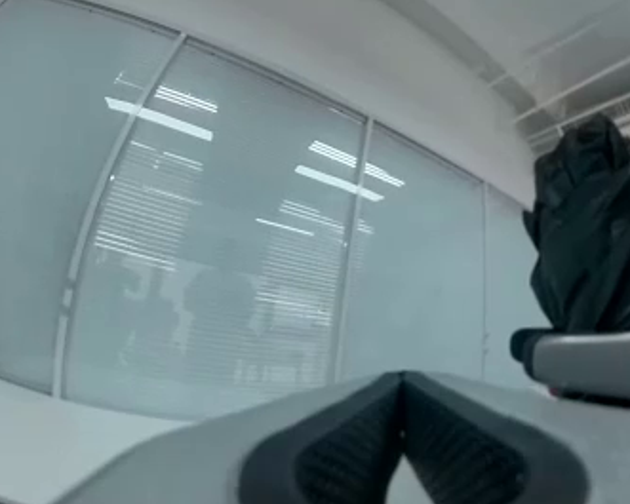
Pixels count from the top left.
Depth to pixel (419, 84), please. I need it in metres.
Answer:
2.283
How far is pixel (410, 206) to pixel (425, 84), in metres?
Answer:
1.334
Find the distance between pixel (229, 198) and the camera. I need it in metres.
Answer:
1.540
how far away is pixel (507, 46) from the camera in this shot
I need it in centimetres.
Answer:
213.1
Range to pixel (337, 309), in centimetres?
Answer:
166.8
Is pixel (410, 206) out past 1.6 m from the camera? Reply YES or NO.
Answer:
YES
